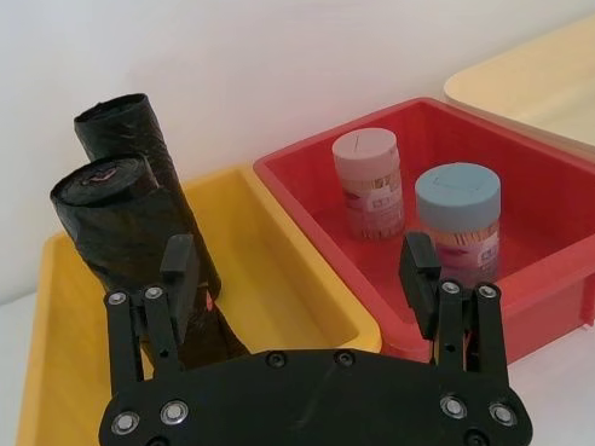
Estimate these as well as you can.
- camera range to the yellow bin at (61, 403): 27.2 centimeters
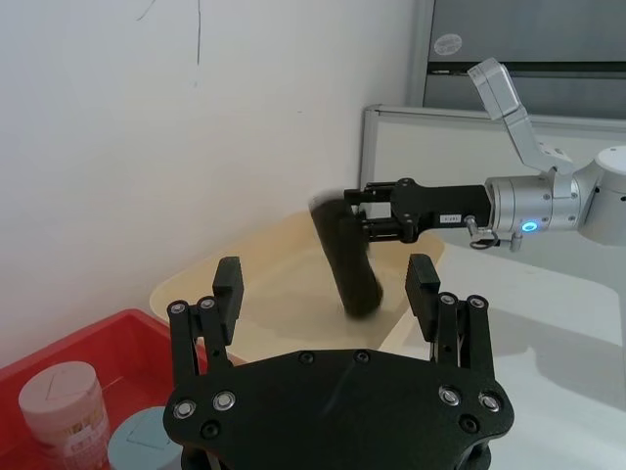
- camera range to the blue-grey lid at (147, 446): 24.1 centimeters
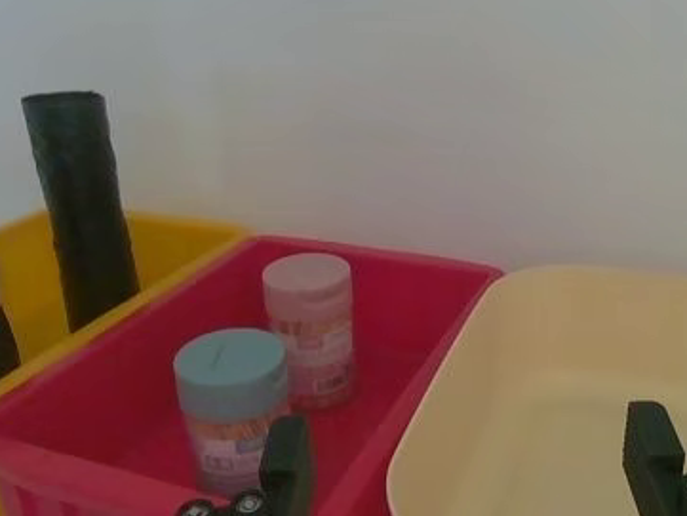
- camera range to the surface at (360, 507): 27.9 centimeters
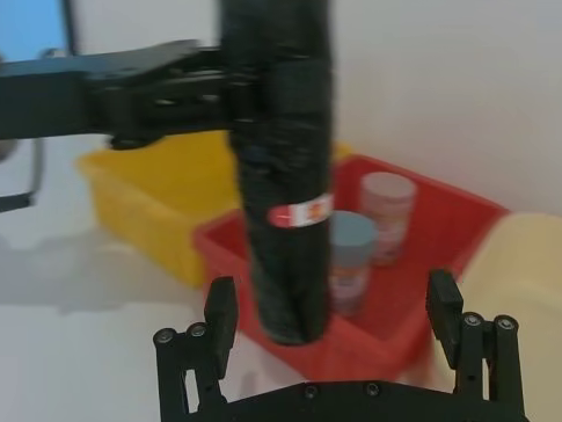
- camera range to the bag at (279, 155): 16.8 centimeters
